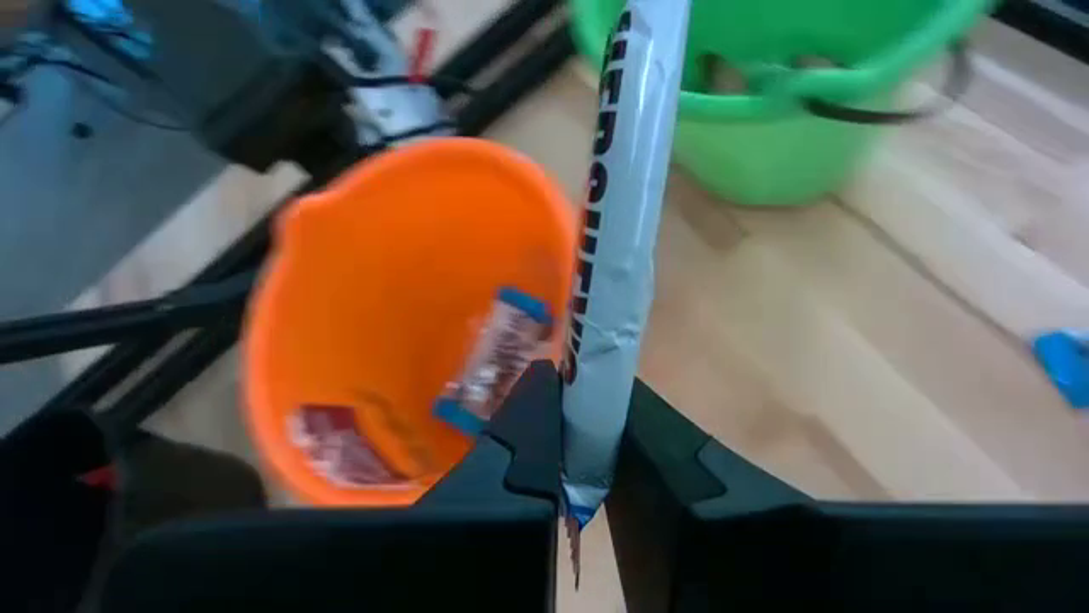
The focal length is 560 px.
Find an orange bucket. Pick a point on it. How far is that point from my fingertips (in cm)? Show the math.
Where the fingertips would meet: pixel (596, 399), depth ~ 10.9 cm
Orange bucket: pixel (439, 227), depth ~ 29.3 cm
Ahead = object depth - fingertip depth = 29.3 - 10.9 = 18.4 cm
Right of the fingertips ~ -6.5 cm
Down from the fingertips ~ -5.9 cm
Distance = sqrt(ahead**2 + right**2 + down**2) = sqrt(18.4**2 + (-6.5)**2 + (-5.9)**2) = 20.4 cm
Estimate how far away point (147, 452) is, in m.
0.32
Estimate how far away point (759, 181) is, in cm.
28.1
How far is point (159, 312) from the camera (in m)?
0.40
